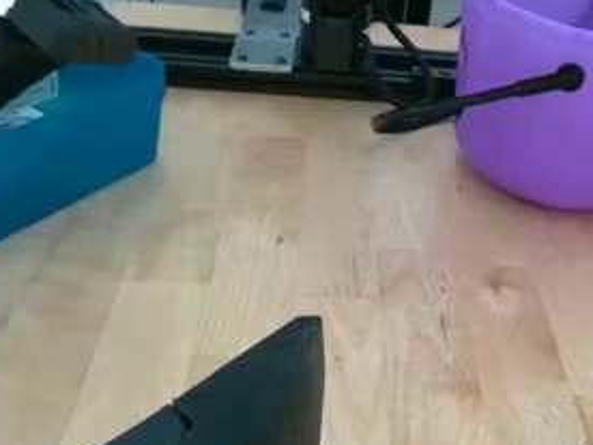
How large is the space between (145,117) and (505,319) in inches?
10.15

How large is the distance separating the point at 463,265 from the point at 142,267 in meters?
0.185

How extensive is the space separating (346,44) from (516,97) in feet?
0.700

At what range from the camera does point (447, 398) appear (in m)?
0.329

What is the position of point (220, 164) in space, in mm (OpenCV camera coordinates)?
(-50, -40, 491)

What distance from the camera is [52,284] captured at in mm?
391

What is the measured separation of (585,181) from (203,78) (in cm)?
31.5

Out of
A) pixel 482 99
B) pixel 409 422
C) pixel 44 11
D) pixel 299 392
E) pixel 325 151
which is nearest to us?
pixel 299 392

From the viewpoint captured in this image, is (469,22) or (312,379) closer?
(312,379)

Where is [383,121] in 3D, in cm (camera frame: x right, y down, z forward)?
(6.4, -7.3, 49.7)

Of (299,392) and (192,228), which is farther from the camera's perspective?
(192,228)

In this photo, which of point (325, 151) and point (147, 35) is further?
point (147, 35)

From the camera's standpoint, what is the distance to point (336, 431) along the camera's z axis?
0.315 metres

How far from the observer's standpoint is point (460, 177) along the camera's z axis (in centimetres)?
48.8

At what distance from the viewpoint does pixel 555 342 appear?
35.8 cm

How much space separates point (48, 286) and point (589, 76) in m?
0.316

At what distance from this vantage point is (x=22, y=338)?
359mm

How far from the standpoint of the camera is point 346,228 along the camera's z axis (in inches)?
17.14

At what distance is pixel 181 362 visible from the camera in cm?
34.8

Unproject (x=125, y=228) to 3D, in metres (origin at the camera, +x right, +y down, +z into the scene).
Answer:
(-0.099, 0.004, 0.431)

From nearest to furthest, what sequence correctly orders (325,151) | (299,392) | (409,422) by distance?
(299,392) < (409,422) < (325,151)

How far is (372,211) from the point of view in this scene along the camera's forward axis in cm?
45.1

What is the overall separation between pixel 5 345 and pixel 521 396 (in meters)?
0.250
